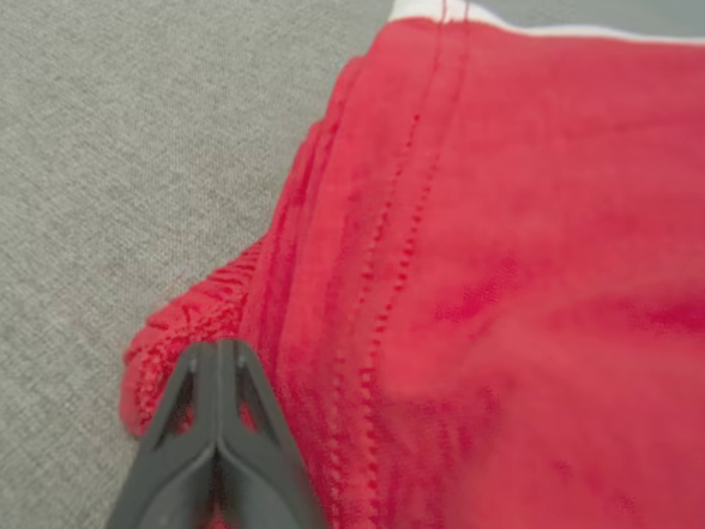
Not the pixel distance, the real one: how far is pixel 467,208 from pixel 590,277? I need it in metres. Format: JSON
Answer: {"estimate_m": 0.019}
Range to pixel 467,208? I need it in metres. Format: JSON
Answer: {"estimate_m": 0.099}
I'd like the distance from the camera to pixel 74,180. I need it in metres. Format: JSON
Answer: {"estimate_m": 0.144}
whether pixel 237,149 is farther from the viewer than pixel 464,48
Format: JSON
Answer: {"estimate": true}
